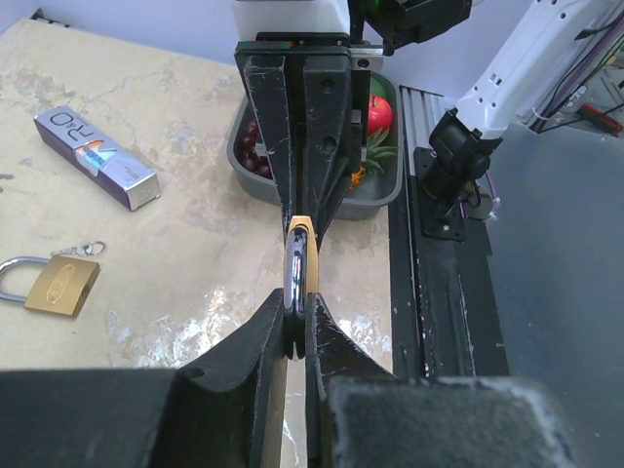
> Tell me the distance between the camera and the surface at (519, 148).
762 mm
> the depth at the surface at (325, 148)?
216 mm
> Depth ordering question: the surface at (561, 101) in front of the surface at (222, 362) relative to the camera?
No
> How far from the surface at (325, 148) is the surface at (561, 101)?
782 mm
